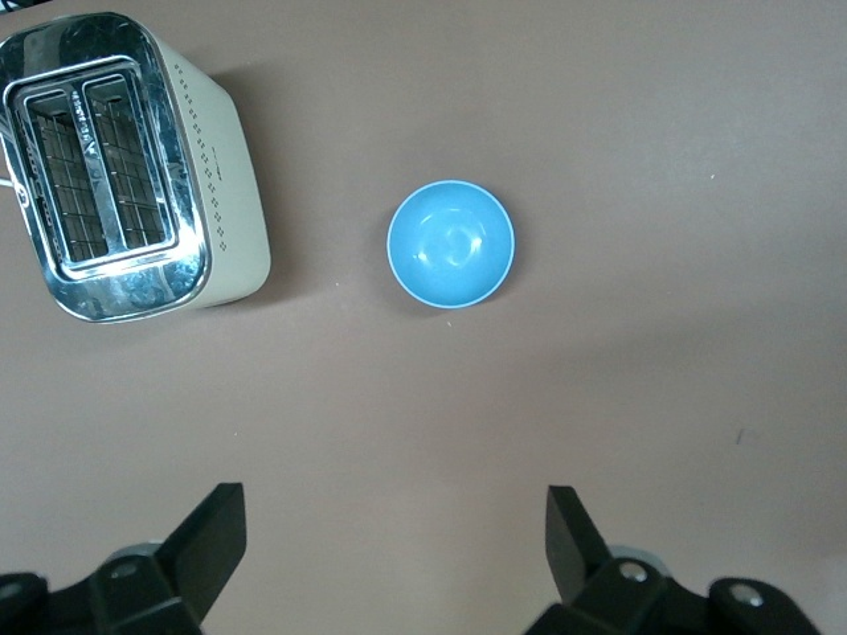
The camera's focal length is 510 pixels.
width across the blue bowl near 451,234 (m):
0.136
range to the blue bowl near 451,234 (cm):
57.6
